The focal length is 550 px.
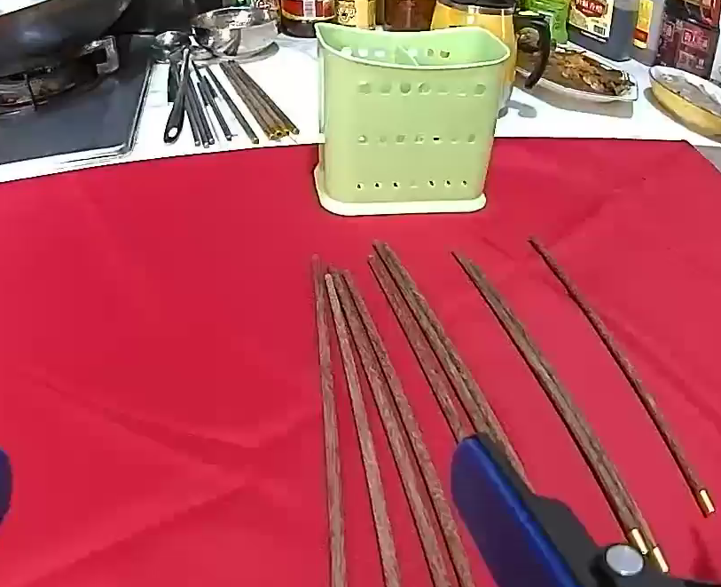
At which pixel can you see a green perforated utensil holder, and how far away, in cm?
(409, 123), 38.6 cm

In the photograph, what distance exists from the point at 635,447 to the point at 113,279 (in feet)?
1.20

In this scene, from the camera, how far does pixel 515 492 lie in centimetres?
9.3

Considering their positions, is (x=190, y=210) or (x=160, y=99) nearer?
(x=190, y=210)

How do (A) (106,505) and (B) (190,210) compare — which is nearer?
(A) (106,505)

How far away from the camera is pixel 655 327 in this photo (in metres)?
0.37

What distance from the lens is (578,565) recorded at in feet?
0.24

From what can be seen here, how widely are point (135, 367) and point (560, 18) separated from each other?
90.4 cm

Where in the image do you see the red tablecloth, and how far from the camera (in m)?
(72,373), 0.296 m

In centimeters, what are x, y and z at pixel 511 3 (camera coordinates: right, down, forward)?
(18.3, -31.2, 53.2)

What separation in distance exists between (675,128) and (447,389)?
0.60 meters

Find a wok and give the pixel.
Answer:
(19, 8)

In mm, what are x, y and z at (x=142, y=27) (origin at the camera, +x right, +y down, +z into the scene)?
(-333, -438, 761)

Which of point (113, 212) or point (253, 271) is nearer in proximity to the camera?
point (253, 271)

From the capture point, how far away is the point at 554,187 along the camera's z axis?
1.609 ft

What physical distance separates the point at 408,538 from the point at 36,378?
237 millimetres

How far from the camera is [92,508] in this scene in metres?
0.24

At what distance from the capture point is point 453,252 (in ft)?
1.33

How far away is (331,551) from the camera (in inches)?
9.39

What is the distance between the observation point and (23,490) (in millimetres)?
235
